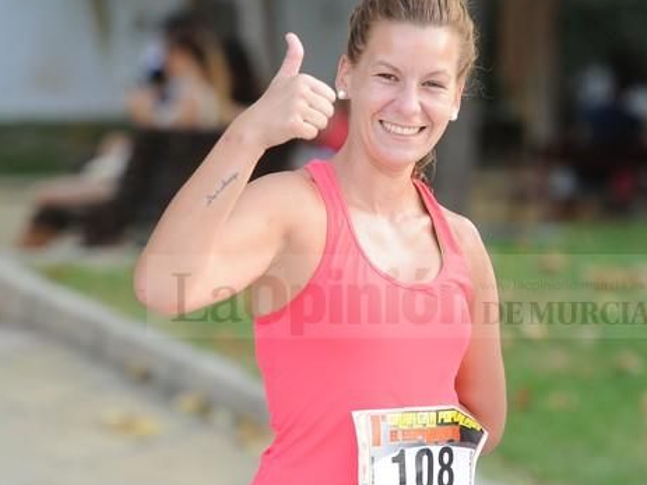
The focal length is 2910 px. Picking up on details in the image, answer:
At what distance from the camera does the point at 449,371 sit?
500 cm

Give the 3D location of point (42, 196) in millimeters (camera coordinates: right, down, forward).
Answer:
(-1963, -322, 20377)

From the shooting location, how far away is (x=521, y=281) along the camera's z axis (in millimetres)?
14818

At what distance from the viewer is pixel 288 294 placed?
485 cm

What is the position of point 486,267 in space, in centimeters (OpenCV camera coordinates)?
(30, 5, 527)

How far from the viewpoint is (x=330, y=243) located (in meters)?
4.84

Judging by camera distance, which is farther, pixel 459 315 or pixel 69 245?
pixel 69 245

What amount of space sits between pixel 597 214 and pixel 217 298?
76.6 feet

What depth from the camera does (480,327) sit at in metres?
5.29

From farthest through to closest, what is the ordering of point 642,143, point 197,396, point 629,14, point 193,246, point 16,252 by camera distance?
point 629,14
point 642,143
point 16,252
point 197,396
point 193,246

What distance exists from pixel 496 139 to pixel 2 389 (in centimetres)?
3125

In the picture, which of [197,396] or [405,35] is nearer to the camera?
[405,35]

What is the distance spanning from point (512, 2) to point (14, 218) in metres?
9.07

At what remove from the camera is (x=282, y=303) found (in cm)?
487

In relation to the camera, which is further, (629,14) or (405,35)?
(629,14)

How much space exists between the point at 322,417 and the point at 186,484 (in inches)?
243

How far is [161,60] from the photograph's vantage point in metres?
21.7

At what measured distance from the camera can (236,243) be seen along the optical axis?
15.4ft

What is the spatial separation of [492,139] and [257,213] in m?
39.5

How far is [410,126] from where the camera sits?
4903 mm

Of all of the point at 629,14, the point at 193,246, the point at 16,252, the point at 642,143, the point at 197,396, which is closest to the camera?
the point at 193,246

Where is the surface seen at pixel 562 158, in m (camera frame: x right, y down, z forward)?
(2.27, -0.80, 27.64)

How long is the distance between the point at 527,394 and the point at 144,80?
9.99 metres
